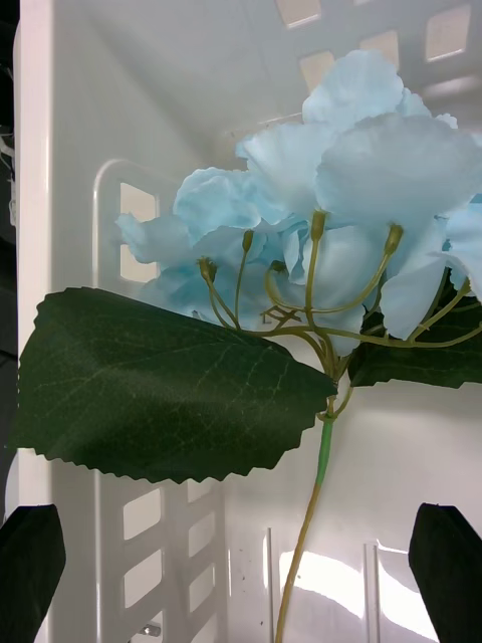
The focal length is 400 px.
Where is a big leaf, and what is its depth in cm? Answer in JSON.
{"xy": [100, 380], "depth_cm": 10.6}
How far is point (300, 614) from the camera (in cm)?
18.8
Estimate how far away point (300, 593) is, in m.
0.189
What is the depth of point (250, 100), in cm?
17.8
